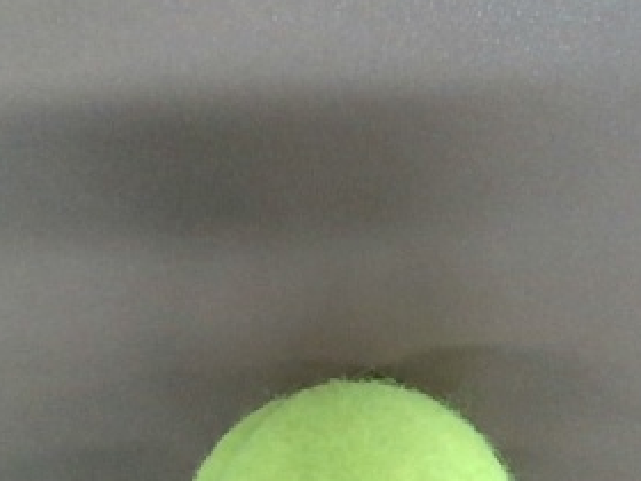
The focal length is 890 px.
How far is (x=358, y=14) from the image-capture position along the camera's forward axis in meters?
0.169

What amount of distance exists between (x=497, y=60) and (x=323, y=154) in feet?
0.127

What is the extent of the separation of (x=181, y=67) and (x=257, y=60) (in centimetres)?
1.5

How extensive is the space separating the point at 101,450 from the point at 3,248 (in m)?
0.048

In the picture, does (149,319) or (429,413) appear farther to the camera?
(149,319)

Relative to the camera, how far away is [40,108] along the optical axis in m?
0.181

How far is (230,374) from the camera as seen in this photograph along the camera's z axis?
0.623ft

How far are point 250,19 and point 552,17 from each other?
0.058 m

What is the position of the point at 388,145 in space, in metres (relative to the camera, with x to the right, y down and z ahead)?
(0.014, -0.019, 0.175)

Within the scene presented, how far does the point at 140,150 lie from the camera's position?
0.181m

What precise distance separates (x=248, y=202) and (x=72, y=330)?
0.047 meters

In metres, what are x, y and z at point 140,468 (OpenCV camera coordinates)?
(-0.039, 0.050, 0.198)

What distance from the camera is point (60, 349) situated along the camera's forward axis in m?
0.193

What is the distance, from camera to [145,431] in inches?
7.69

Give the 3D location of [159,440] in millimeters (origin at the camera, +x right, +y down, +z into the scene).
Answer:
(-35, 43, 196)

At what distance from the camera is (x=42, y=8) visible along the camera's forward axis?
17.6 cm

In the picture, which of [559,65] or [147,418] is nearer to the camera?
[559,65]

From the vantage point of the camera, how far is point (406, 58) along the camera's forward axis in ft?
0.559

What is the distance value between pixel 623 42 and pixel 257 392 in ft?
0.339

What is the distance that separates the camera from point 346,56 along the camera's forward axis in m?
0.172
